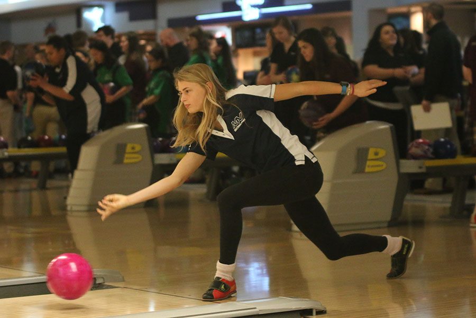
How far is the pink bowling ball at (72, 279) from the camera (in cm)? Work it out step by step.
Endpoints: (46, 276), (93, 276)
Physical span ≈ 20.8 cm
Span in the image = 93 − 46 = 47 px
Focal length ≈ 1770 px
Depth = focal length × physical span ÷ span in the image = 1770 × 20.8 ÷ 47 = 783.3 cm
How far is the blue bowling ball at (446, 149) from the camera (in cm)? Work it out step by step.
Endpoints: (432, 148), (456, 148)
Physical span ≈ 19.2 cm
Span in the image = 456 − 432 = 24 px
Depth = focal length × physical span ÷ span in the image = 1770 × 19.2 ÷ 24 = 1416.0 cm
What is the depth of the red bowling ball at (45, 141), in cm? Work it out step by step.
Endpoints: (36, 141), (53, 141)
Physical span ≈ 19.1 cm
Span in the image = 53 − 36 = 17 px
Depth = focal length × physical span ÷ span in the image = 1770 × 19.1 ÷ 17 = 1988.6 cm
